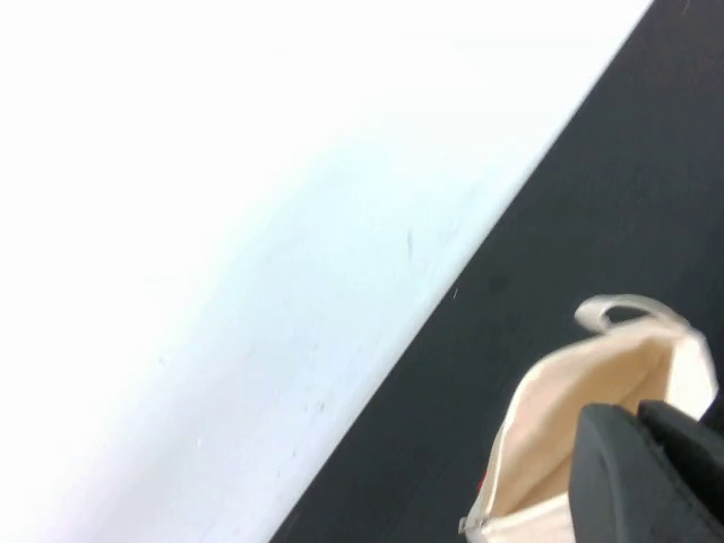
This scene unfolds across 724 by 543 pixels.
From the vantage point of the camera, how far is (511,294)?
62.8 cm

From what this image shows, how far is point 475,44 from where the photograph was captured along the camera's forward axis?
1.907ft

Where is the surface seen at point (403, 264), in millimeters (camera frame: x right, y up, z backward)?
(41, 15, -606)

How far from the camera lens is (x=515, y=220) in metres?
0.670

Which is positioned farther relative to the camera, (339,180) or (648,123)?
(648,123)

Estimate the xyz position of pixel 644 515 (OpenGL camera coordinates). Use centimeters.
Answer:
(3.2, -2.6, -7.7)

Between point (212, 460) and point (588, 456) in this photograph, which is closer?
point (588, 456)

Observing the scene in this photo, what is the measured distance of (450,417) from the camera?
0.586 meters

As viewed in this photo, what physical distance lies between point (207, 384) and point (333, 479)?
16.6cm

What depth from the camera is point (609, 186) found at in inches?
25.62

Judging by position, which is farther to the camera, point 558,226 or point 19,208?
point 558,226

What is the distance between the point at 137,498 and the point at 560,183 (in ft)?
1.547

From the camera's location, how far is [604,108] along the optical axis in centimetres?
70.2

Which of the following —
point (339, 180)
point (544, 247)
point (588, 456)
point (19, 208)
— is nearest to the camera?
point (588, 456)

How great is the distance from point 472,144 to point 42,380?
40.2cm

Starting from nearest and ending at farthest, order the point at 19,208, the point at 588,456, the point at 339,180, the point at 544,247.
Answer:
1. the point at 588,456
2. the point at 19,208
3. the point at 339,180
4. the point at 544,247

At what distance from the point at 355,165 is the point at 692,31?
429 mm

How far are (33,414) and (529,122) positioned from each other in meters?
0.501

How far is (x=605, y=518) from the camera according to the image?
95 millimetres

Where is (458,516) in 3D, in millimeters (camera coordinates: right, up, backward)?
(79, -186, -541)

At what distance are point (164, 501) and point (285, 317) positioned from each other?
0.160 metres

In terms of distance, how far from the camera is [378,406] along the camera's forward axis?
2.024 feet

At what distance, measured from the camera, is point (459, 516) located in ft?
1.773
